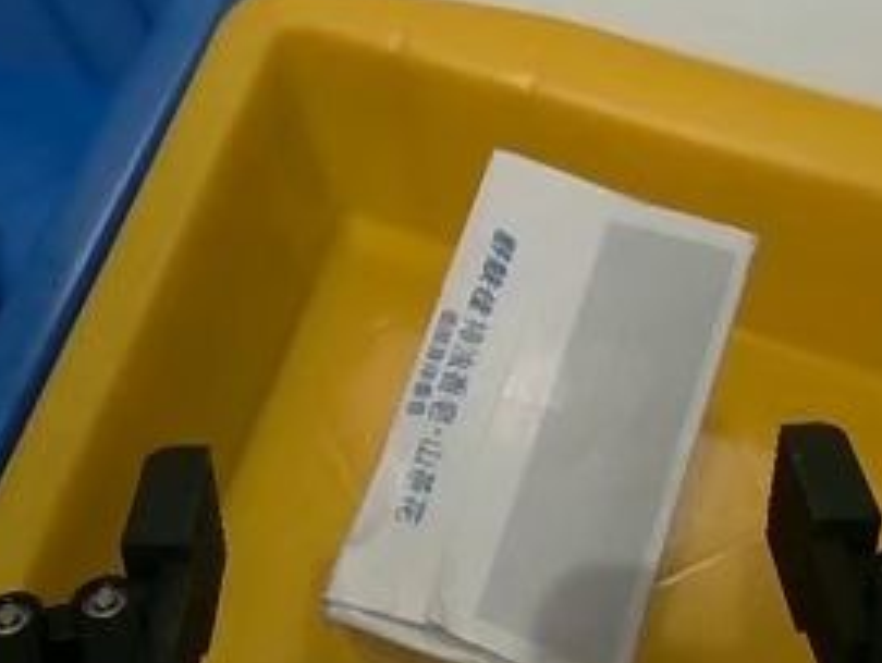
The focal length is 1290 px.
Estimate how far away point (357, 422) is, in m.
0.25
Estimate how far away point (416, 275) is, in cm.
25.7
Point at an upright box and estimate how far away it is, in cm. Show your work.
Position in the image: (540, 429)
Opposite edges: (408, 383), (687, 475)
Size in the image = √((687 − 408)² + (475 − 383)²) = 294 px
True size ≈ 3.1 cm
Depth = focal length × true size ÷ size in the image = 1290 × 3.1 ÷ 294 = 13.6 cm
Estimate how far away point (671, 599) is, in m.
0.23
